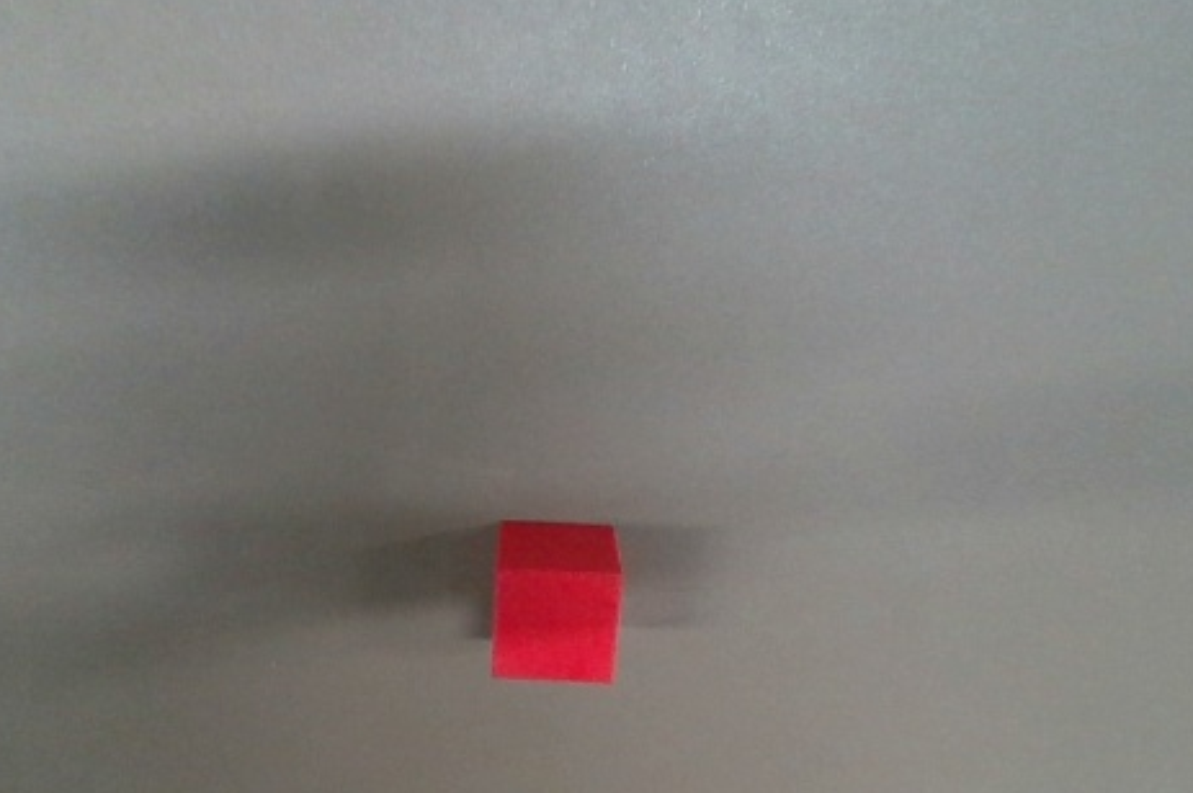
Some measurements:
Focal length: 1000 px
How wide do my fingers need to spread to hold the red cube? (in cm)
About 3 cm
